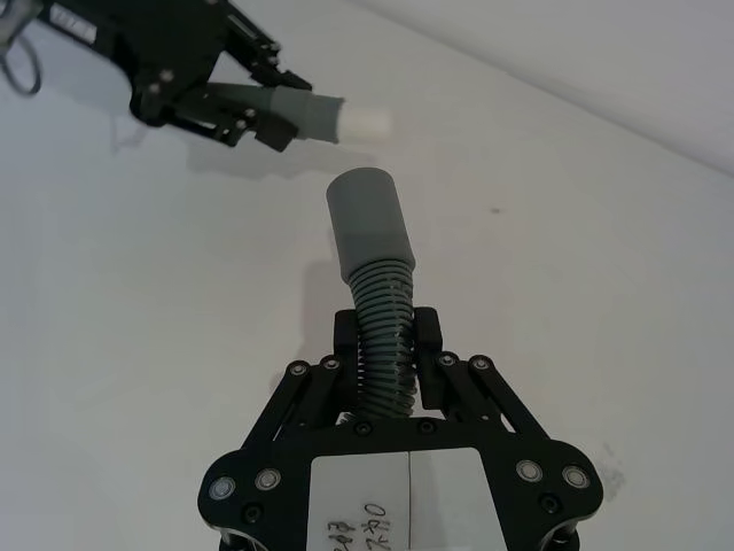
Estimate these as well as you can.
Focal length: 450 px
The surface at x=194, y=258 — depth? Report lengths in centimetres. About 30.8 cm from the camera.
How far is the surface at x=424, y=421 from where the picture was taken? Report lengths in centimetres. About 12.0 cm from the camera.
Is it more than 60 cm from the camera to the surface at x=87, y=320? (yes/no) No.
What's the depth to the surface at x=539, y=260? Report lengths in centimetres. Depth: 29.3 cm.
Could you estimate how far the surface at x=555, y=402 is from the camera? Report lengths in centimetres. 23.7 cm.
